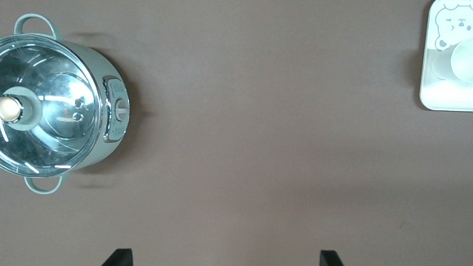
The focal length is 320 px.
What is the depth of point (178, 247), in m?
0.70
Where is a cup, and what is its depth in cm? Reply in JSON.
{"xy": [472, 62], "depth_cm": 54.8}
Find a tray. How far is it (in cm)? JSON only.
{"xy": [464, 96], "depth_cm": 62.7}
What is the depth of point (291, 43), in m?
0.63
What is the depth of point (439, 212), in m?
0.68
